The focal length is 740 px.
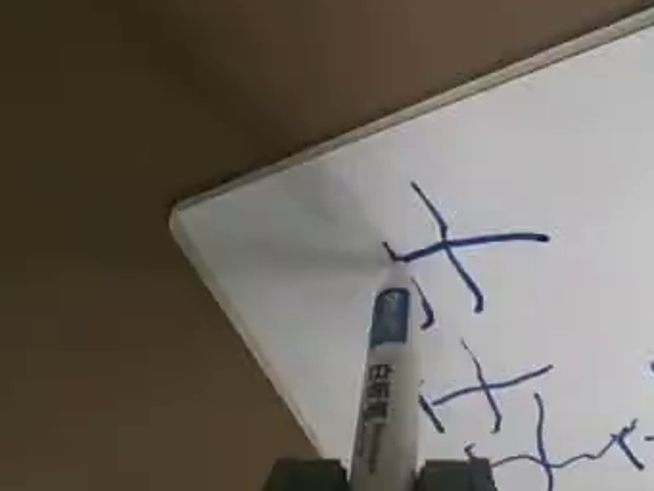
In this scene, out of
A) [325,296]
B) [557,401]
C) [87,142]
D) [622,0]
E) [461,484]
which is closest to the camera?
[461,484]

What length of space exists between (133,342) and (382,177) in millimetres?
106

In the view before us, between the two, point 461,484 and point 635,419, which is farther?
point 635,419

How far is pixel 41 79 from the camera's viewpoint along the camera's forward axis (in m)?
0.224

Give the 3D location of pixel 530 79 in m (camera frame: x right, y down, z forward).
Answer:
(0.062, -0.050, 0.220)

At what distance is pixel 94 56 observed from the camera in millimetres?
221

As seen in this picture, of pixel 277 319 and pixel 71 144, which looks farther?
pixel 277 319

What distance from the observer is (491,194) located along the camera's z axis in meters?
0.240

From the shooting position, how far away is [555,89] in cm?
22.2

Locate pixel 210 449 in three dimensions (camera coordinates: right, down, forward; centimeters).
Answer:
(-4.4, 7.9, 29.4)

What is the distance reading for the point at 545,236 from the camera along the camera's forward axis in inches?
9.74

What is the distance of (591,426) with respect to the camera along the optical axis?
290 mm

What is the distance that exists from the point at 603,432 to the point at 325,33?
0.637 feet

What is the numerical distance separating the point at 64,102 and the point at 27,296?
70 mm

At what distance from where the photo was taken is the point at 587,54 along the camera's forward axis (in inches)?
8.52

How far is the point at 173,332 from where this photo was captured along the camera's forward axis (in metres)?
0.267

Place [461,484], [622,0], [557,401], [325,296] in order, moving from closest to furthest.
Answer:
[461,484] < [622,0] < [325,296] < [557,401]

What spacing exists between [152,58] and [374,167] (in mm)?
72

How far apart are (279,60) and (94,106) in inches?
2.18

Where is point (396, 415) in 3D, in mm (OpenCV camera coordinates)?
(15, 36, 156)

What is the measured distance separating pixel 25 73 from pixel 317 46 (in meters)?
0.082

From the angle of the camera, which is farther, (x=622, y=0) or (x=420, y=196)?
(x=420, y=196)

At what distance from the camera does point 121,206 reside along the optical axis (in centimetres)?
24.3
